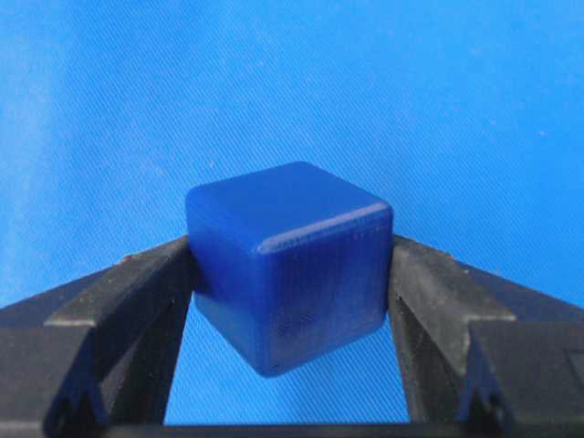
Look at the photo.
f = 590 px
(1) Please tell me the depth of the blue block at 292,260 as seen from the camera. Give it in cm.
Solution: It's 11.9 cm away.
(2) Distance, the blue block at 292,260 to the point at 254,154 in cm?
Solution: About 11.3 cm.
(3) The point at 52,338 vs the point at 267,143: is the first one nearer the camera? (Y/N)
Solution: Y
(4) Distance of the point at 24,326 from the lens in cm?
Solution: Depth: 8.9 cm.
(5) What's the distance from my viewpoint to the point at 61,46 in cm?
Solution: It's 23.2 cm away.
